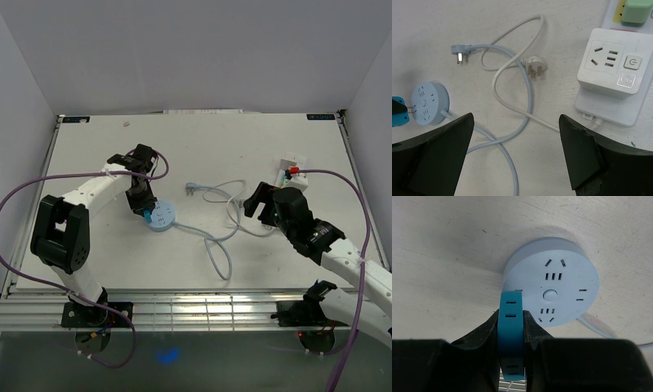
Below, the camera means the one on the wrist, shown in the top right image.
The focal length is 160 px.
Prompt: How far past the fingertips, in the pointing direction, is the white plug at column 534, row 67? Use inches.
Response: 5.2 in

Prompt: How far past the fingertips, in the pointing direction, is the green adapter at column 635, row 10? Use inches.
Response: 4.1 in

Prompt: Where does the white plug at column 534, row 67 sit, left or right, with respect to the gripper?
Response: Right

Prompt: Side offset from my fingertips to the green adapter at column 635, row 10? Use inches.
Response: Right: 5.1 in

